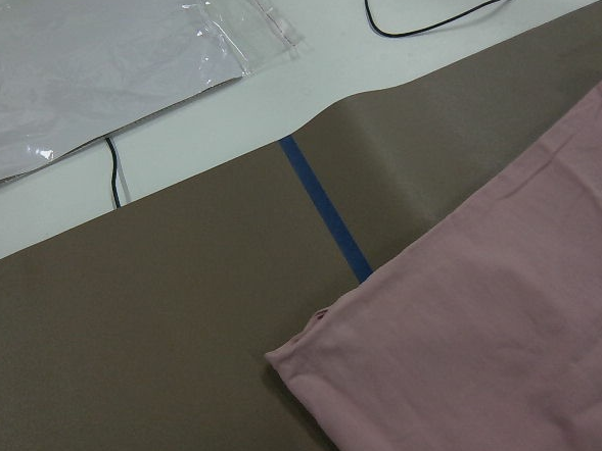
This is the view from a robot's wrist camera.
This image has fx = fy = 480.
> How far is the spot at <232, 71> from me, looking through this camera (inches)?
20.8
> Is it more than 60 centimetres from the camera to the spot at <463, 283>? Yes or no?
no
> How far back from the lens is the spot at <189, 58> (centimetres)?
54.7
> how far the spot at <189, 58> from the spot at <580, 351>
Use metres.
0.482
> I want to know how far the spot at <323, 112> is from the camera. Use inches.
13.3
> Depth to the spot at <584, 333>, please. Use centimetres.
24.2
